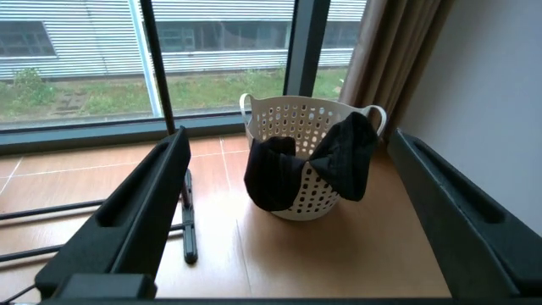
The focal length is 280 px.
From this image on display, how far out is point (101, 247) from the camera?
97 mm
